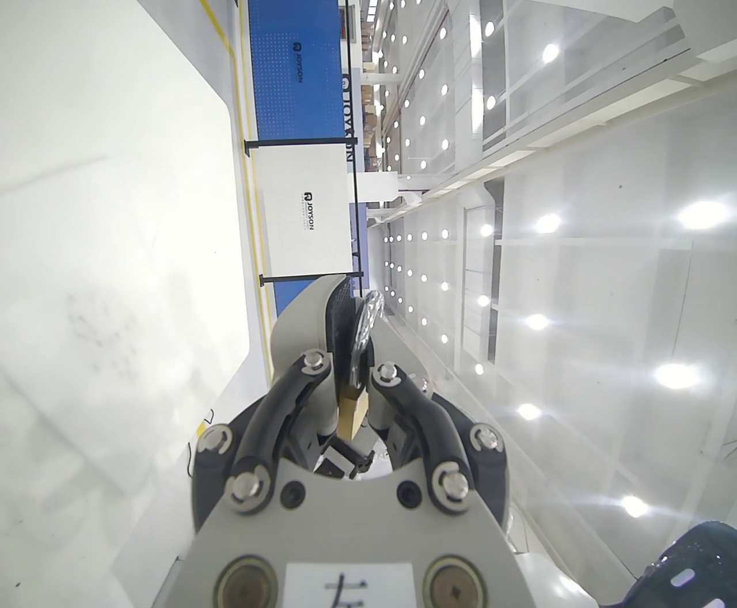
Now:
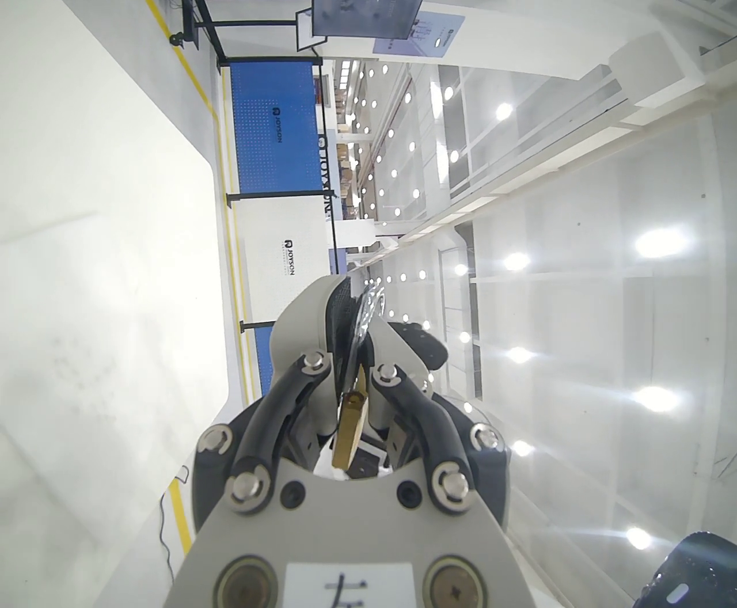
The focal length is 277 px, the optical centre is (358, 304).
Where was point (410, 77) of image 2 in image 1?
[447, 9]
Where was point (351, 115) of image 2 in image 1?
[378, 52]
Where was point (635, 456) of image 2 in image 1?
[643, 430]
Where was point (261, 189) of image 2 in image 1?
[280, 136]
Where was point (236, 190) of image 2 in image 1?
[254, 136]
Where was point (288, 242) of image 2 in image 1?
[307, 194]
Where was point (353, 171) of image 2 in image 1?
[378, 117]
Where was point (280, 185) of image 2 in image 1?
[300, 132]
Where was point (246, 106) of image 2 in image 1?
[264, 41]
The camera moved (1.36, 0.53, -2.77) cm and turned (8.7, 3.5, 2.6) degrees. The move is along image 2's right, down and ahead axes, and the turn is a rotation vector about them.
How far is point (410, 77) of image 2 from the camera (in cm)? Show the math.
In image 1: (447, 9)
Lens distortion: too large to triangulate
Depth ≈ 850.6 cm
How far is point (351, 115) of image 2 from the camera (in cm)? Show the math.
In image 1: (378, 52)
Lens distortion: too large to triangulate
Depth ≈ 983.5 cm
